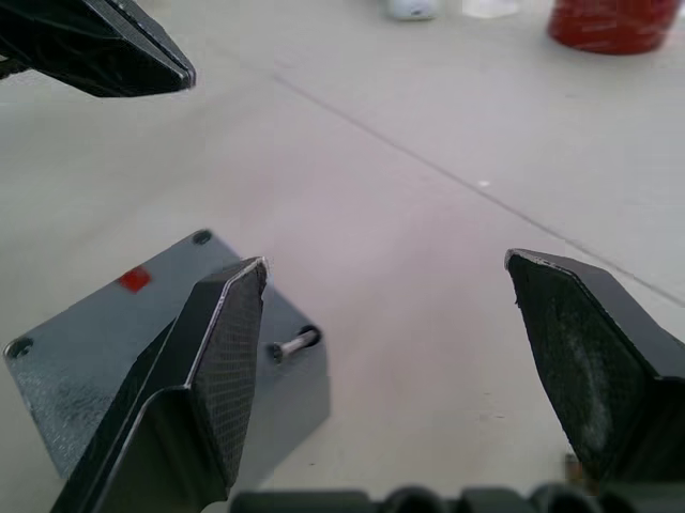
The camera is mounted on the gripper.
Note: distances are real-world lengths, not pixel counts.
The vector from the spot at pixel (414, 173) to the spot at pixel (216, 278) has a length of 8 inches.
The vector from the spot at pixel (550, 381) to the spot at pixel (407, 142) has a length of 9 inches.
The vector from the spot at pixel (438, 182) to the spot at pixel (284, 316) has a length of 7 inches.
